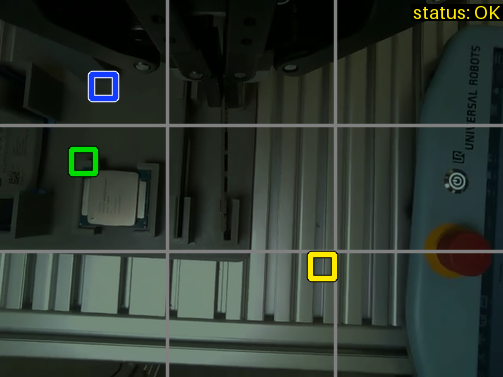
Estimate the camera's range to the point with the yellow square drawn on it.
Approximately 260 millimetres
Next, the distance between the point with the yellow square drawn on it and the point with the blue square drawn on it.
Approximately 238 millimetres
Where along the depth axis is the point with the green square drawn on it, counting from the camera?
Approximately 240 millimetres
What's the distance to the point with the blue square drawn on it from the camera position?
Approximately 256 millimetres
